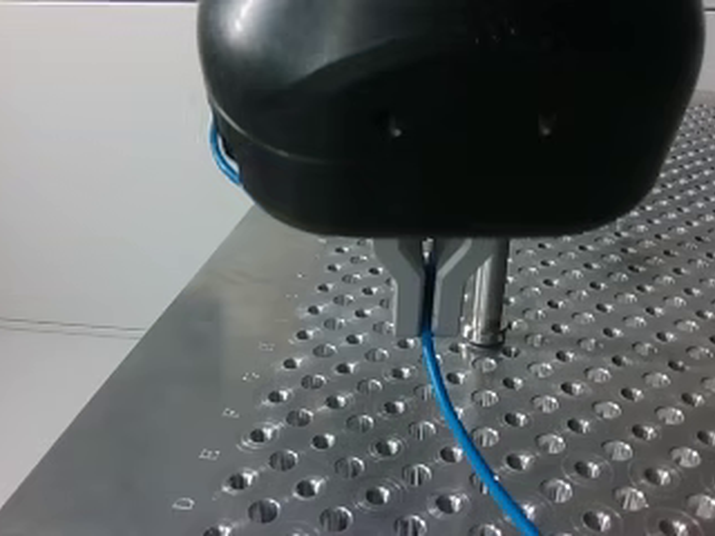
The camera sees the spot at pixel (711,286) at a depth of 0.30 metres.
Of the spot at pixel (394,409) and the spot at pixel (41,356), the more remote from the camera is the spot at pixel (41,356).
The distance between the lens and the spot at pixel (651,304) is 0.29 metres.
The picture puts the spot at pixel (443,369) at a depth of 0.25 metres.
